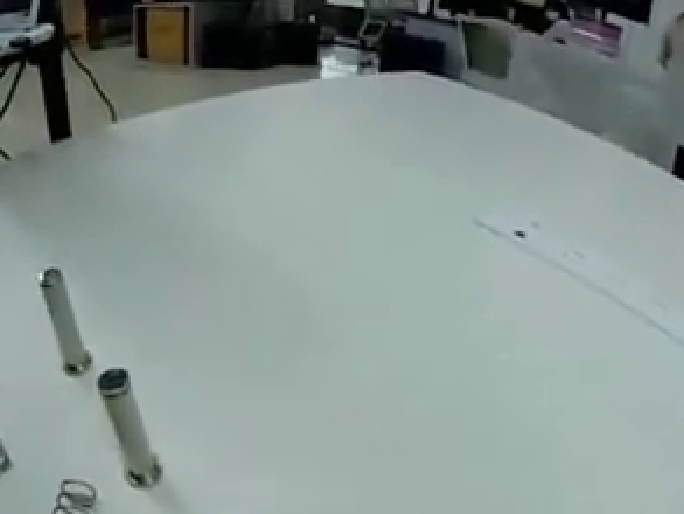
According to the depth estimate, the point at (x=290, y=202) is 409mm from the camera.
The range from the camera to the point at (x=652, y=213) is 553mm.
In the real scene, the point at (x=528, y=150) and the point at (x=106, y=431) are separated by 631mm, point to point.
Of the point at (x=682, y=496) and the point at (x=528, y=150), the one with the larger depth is the point at (x=528, y=150).
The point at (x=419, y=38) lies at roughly 4252mm from the camera.
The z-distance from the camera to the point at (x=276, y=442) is 204mm.
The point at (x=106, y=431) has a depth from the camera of 196mm.
